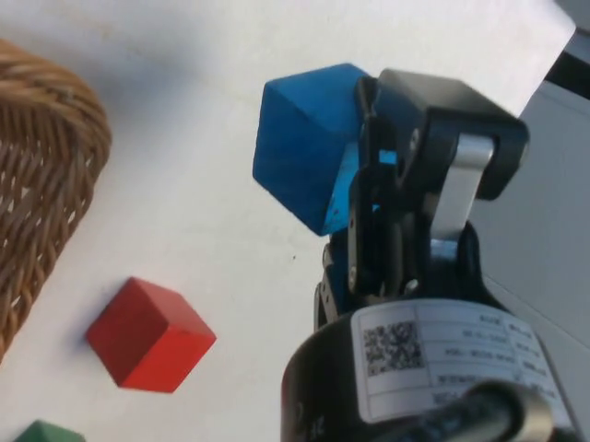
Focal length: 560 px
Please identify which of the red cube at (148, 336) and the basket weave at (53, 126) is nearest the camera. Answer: the basket weave
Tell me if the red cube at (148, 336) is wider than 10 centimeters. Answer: no
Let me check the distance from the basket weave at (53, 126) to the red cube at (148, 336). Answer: approximately 158 millimeters
